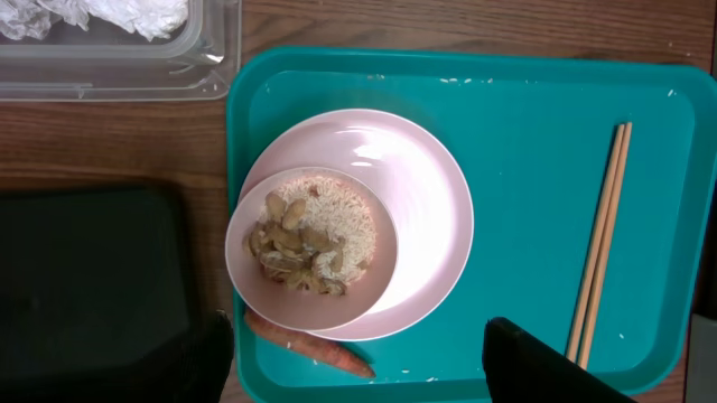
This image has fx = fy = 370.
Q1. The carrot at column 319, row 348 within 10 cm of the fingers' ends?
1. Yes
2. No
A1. 2

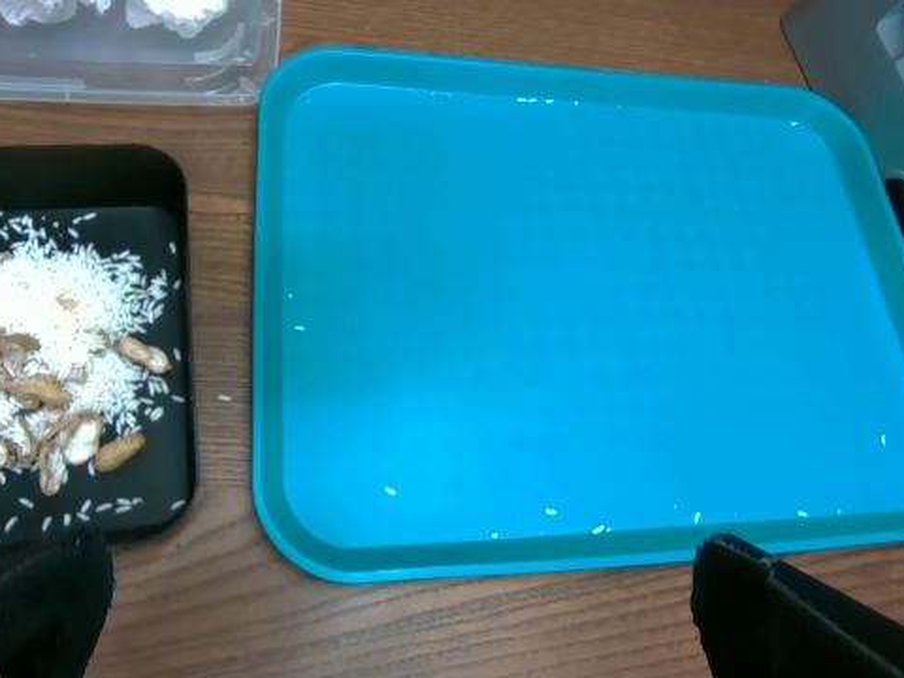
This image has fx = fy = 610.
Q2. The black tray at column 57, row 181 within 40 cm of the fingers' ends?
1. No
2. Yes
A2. 2

